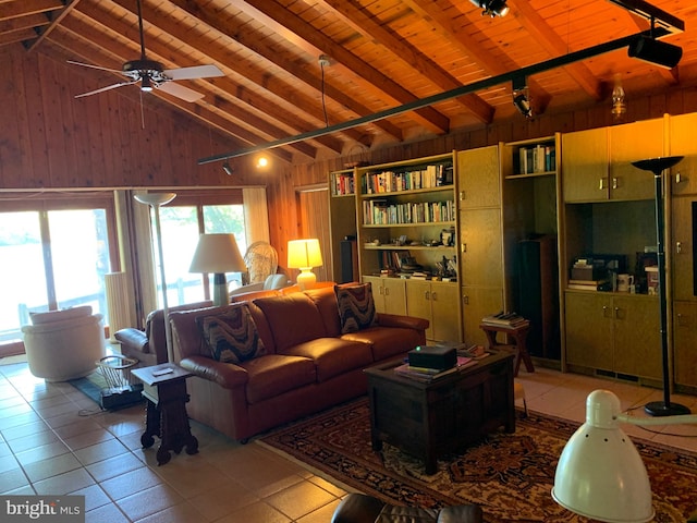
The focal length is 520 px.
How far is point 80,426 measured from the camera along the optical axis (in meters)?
4.24

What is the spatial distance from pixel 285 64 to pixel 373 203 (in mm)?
2078

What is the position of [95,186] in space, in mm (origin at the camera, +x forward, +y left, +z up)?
(7234, 3530, 1040)

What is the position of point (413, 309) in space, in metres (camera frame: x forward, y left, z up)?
(6.20, -0.77, -0.58)

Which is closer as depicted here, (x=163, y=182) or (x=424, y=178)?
(x=424, y=178)

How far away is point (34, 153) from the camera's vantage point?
676 cm

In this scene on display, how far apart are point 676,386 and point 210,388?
372cm

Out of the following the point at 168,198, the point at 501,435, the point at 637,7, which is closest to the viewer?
the point at 637,7

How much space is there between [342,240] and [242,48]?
2834 mm

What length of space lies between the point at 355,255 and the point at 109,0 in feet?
13.2

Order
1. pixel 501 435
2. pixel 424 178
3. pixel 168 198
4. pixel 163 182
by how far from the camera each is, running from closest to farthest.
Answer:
1. pixel 501 435
2. pixel 168 198
3. pixel 424 178
4. pixel 163 182

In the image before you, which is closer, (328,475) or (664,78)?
(328,475)

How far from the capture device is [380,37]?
14.6 feet

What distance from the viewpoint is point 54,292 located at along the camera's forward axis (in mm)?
7266

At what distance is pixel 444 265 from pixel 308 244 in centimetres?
168

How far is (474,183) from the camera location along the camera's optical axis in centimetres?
534

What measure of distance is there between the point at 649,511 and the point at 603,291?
421 centimetres

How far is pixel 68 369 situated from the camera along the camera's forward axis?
5477mm

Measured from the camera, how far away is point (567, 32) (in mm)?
4086

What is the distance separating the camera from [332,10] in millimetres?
4160

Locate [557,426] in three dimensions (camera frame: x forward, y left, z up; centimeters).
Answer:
(367, -147, -117)

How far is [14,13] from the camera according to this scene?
5.23 m
